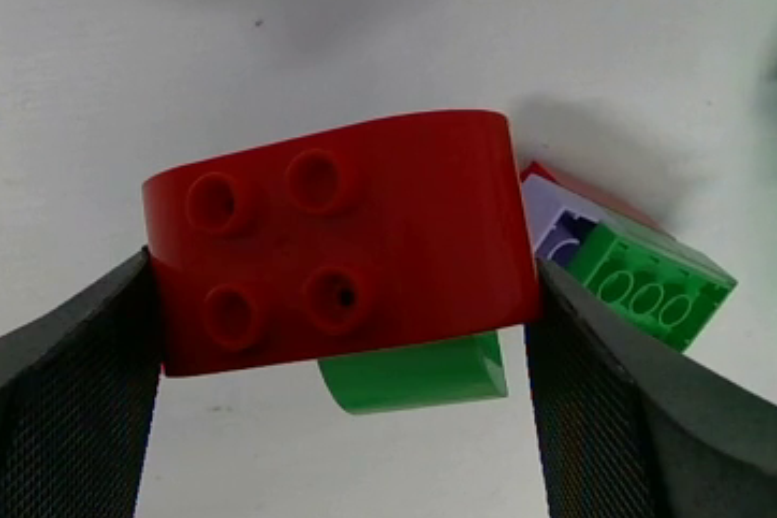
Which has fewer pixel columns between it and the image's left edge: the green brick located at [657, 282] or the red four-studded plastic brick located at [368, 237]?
The red four-studded plastic brick.

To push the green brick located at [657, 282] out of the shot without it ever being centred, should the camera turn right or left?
Left.

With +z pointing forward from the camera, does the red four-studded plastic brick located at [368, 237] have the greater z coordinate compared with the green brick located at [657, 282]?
No.

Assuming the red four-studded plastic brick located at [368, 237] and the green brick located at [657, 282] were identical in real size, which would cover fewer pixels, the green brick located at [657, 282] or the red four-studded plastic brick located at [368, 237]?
The green brick.

